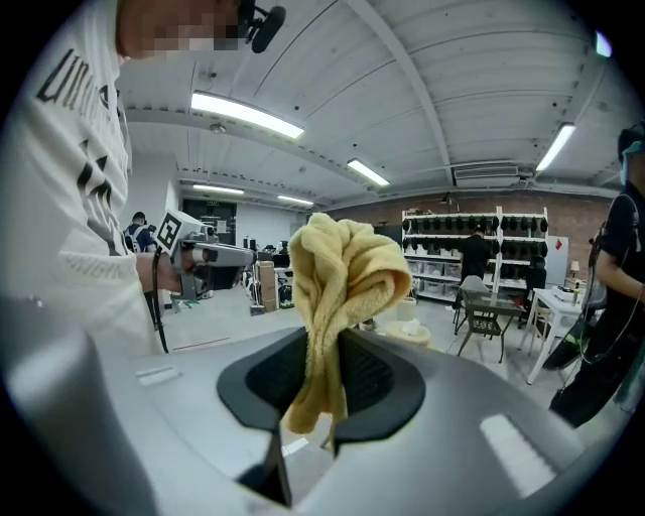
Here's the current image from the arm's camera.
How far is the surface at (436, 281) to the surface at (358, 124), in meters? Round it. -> 3.3 m
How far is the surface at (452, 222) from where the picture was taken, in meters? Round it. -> 2.6 m
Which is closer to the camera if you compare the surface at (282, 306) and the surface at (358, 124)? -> the surface at (358, 124)
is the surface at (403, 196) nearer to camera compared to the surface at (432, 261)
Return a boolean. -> false
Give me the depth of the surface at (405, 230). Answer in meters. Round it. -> 3.3 m
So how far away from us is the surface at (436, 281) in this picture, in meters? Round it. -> 2.8 m
